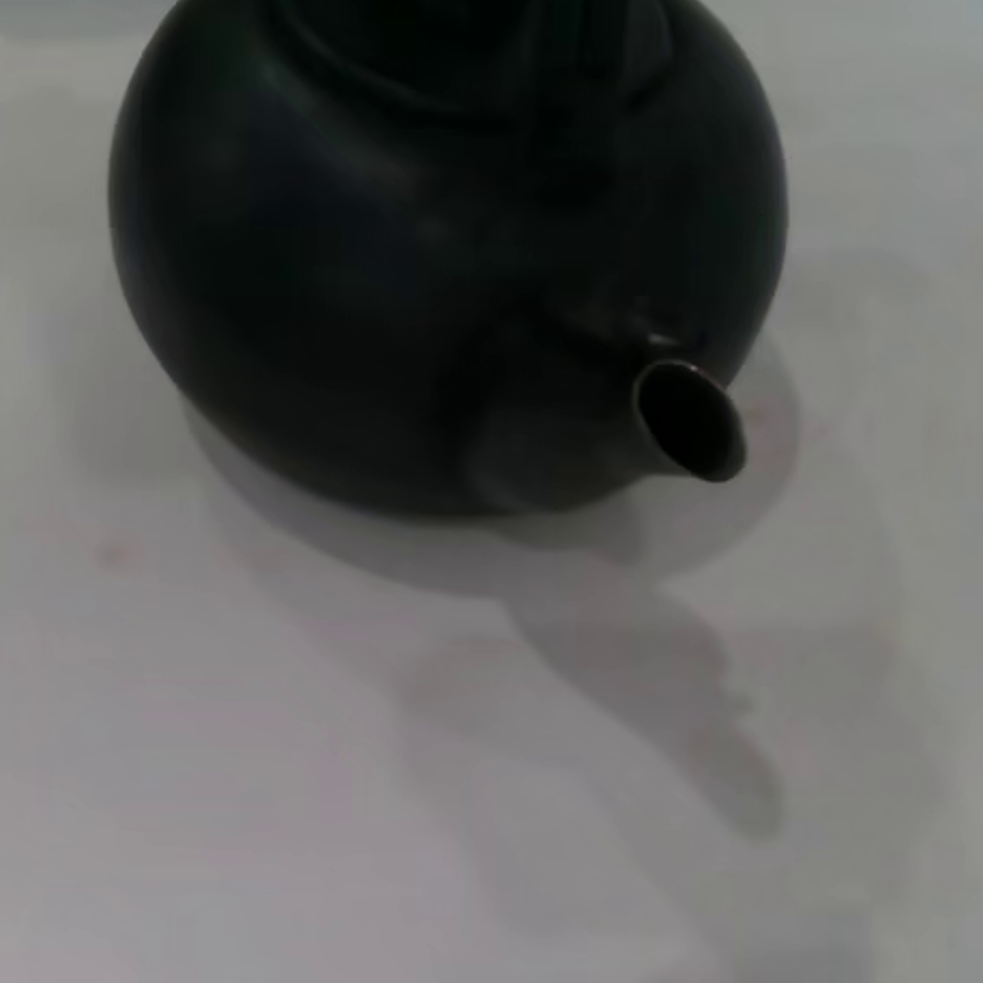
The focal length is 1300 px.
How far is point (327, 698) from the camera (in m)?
0.240
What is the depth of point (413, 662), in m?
0.247
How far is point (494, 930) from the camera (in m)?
0.214
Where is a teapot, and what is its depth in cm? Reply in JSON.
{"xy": [449, 235], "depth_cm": 21.0}
